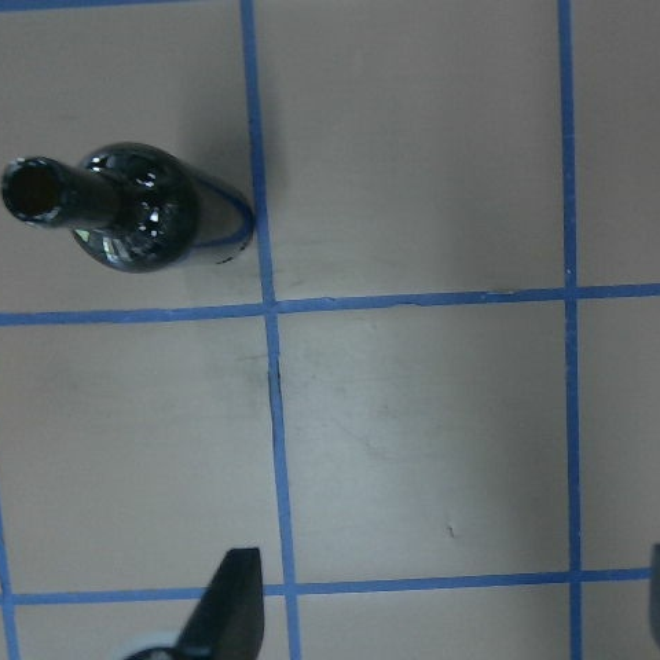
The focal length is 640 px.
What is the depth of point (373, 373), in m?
0.513
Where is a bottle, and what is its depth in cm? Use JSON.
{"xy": [138, 206], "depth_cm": 32.2}
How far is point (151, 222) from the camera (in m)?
0.333
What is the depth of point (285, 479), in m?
0.523
